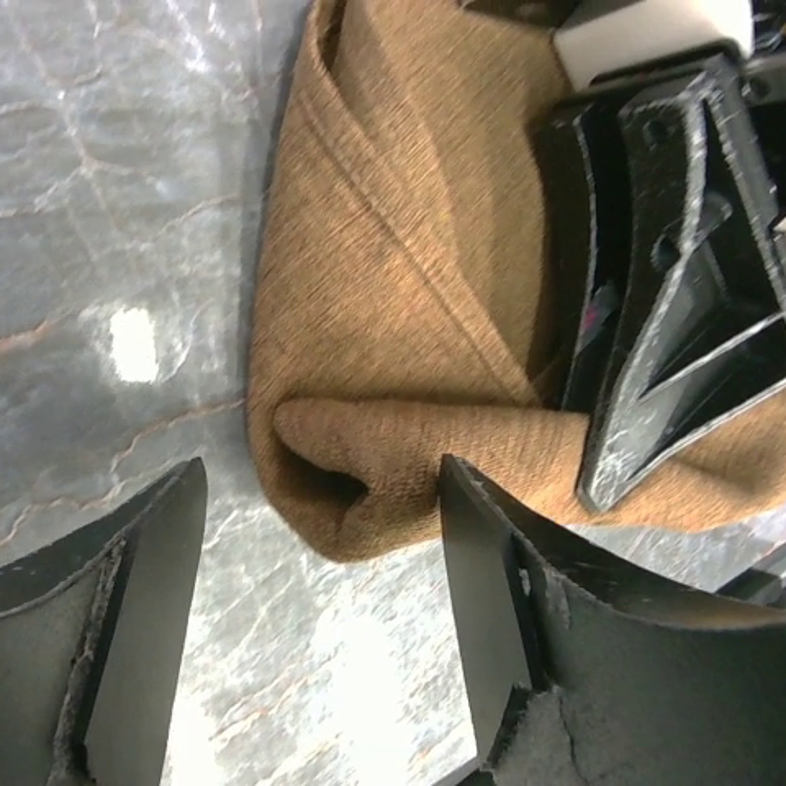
Give the lateral move that would center the gripper on the brown napkin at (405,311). (Unit: centimeters) Reply in plain English.
Around 2.2 cm to the right.
I'd like the distance from the camera to the brown napkin. (Unit: centimeters) Reply in plain English.
It's about 17.3 cm away.
